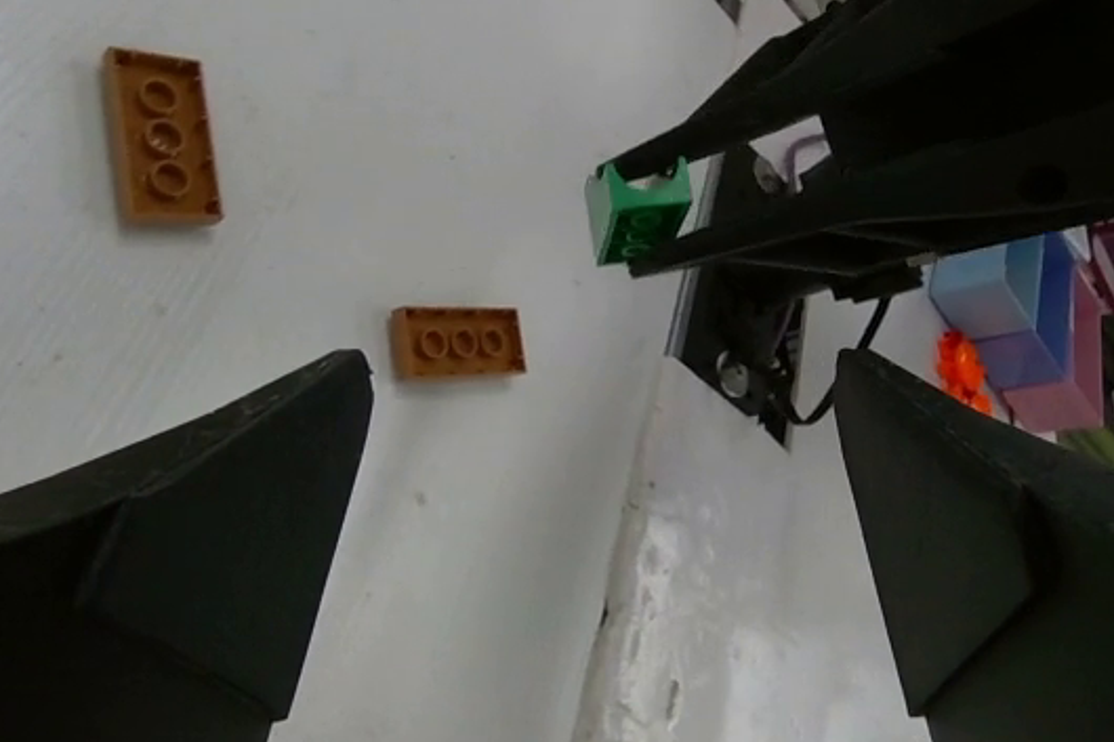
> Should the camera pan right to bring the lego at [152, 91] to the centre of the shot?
No
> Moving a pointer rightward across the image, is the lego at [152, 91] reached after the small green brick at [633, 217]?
No
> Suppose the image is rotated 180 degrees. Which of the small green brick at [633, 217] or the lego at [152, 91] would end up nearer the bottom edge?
The lego
